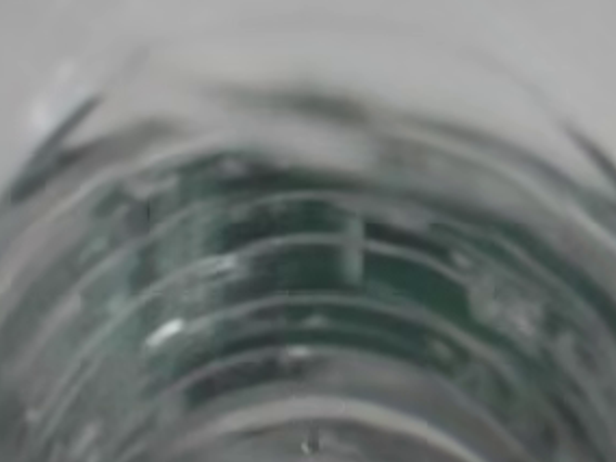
Judging by eye, the point at (371, 59) is 0.254 metres from the camera.
The depth at the point at (504, 22) is 0.270 metres.
The point at (612, 116) has a depth from the camera of 0.252 metres.
The estimated depth of the point at (139, 40) from the camera is 0.251 metres.
The point at (578, 16) has a depth from the camera of 0.274 metres.
The distance separating the point at (504, 22) and the point at (371, 59) is roughly 0.040 metres.
The real-world distance between the point at (578, 16) and the point at (139, 40) is approximately 0.113 metres.
